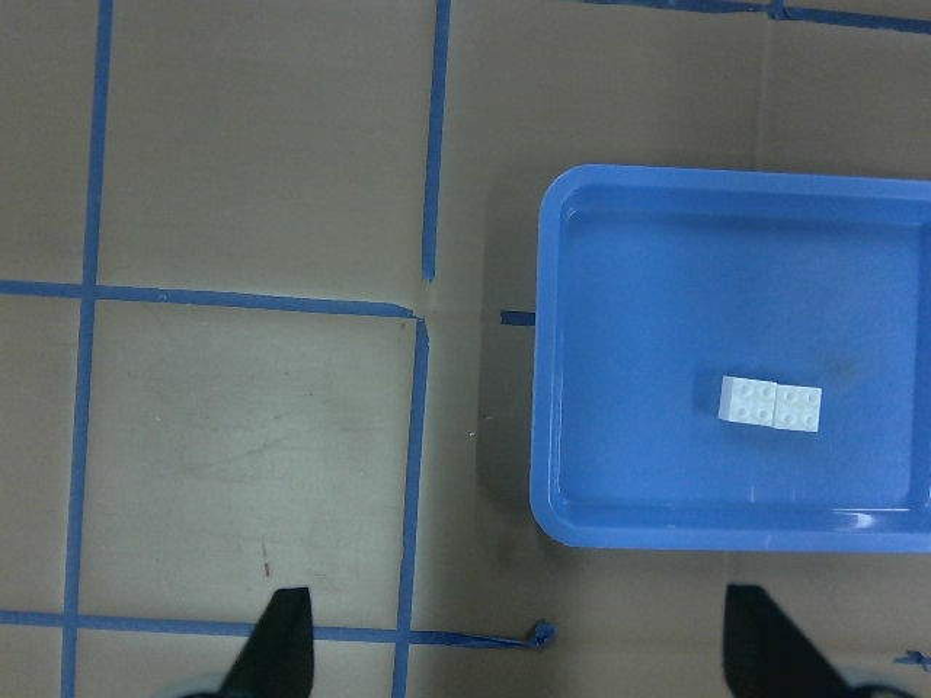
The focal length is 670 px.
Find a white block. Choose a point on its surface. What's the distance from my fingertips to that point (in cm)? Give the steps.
Where the fingertips would meet: at (521, 593), depth ≈ 16.0 cm
White block: at (748, 400), depth ≈ 48.8 cm
Ahead = object depth - fingertip depth = 48.8 - 16.0 = 32.8 cm
Right of the fingertips ≈ 18.9 cm
Down from the fingertips ≈ -2.2 cm
Distance = sqrt(ahead^2 + right^2 + down^2) = sqrt(32.8^2 + 18.9^2 + (-2.2)^2) = 37.9 cm
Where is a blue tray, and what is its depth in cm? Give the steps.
Location: (684, 277)
Edges: (730, 549), (736, 172)
Size in the image = sqrt((736 - 730)^2 + (549 - 172)^2) = 377 px
Physical size ≈ 26.7 cm
Depth = focal length * physical size / size in the image = 670 * 26.7 / 377 = 47.5 cm
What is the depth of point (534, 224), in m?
0.502
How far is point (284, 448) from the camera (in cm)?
49.8
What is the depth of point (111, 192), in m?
0.490
